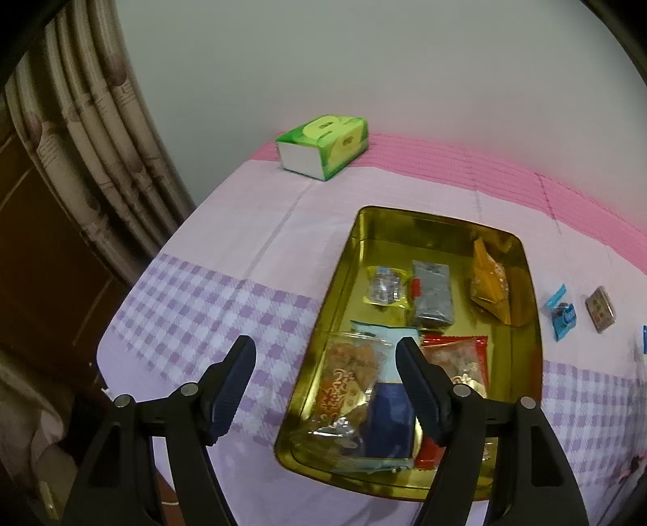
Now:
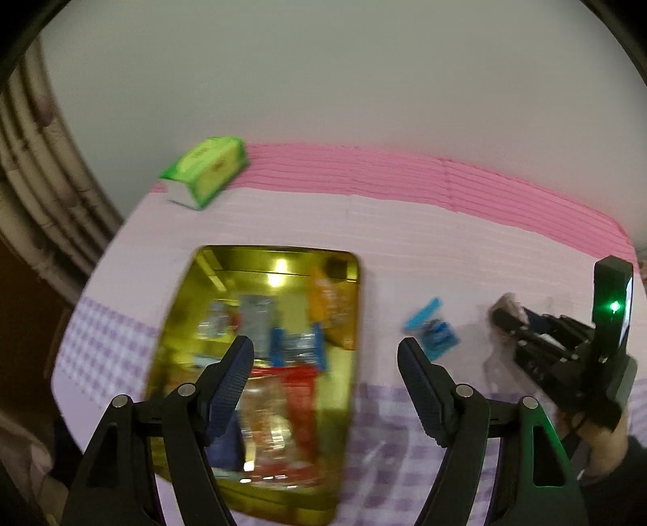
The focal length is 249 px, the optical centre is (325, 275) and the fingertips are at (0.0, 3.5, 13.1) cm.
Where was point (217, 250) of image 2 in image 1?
[377, 214]
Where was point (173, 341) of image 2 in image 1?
[336, 303]
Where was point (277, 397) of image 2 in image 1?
[472, 362]
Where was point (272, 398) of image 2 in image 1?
[468, 363]
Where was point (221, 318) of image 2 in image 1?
[393, 283]
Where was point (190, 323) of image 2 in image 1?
[349, 288]
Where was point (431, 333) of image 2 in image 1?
[563, 312]
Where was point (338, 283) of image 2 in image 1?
[499, 261]
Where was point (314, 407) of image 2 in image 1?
[488, 376]
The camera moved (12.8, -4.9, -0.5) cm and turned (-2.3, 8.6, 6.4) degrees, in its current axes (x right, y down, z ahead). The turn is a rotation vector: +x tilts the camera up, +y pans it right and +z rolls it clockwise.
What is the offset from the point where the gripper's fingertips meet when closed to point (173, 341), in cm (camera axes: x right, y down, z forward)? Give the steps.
Same point in image 1: (336, 303)
Lens distortion: too large to triangulate
Depth by eye ≈ 20.5 cm
Right of the camera ≈ -14.8 cm
Down from the camera ≈ 6.5 cm
From the fingertips = (right, down, depth) − fingertips = (-14.8, 6.5, 20.5) − (0.0, 3.5, 13.1) = (-14.8, 3.0, 7.4) cm
Between the fingers? no
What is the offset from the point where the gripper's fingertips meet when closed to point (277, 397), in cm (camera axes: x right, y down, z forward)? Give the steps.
Same point in image 1: (472, 362)
Lens distortion: too large to triangulate
Depth by eye ≈ 17.5 cm
Right of the camera ≈ -3.7 cm
Down from the camera ≈ 9.5 cm
From the fingertips = (right, down, depth) − fingertips = (-3.7, 9.5, 17.5) − (0.0, 3.5, 13.1) = (-3.7, 6.0, 4.4) cm
Between the fingers? no
